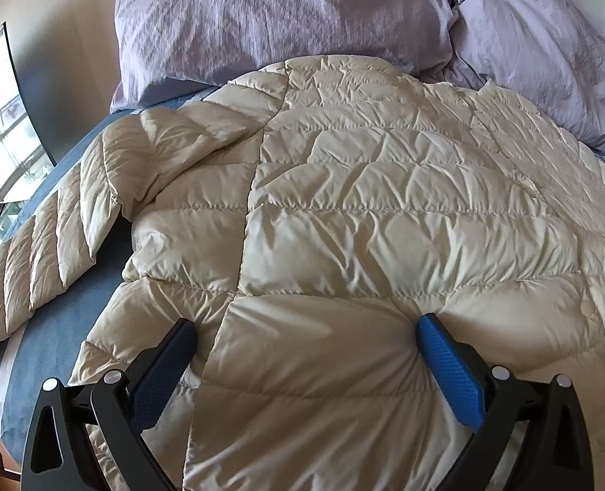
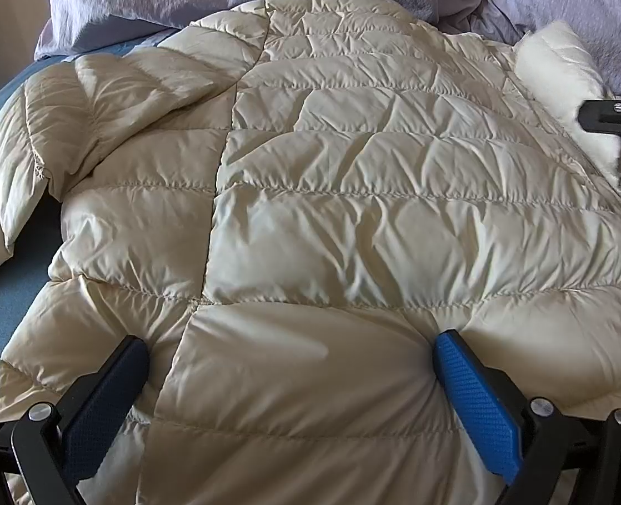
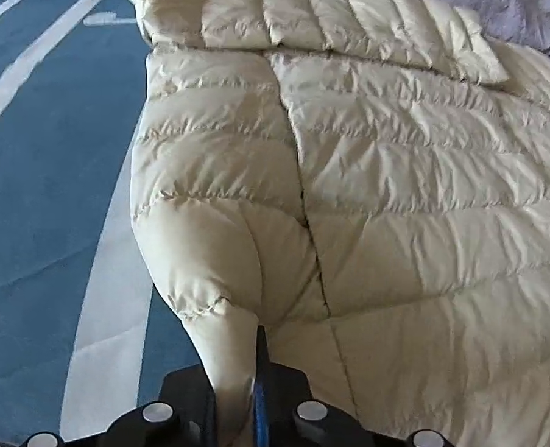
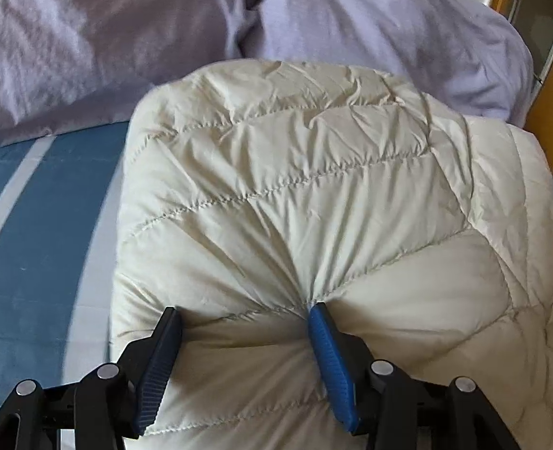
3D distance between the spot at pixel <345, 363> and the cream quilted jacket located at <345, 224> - 62 mm
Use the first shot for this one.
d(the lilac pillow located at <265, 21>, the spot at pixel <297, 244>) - 328 mm
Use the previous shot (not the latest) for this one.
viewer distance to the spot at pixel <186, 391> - 87 mm
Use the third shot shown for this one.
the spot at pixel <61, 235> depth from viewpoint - 154 mm
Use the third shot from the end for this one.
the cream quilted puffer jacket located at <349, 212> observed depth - 117 mm
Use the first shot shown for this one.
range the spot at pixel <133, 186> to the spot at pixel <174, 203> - 36 mm
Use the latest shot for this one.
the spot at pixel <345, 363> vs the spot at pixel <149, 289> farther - the spot at pixel <149, 289>
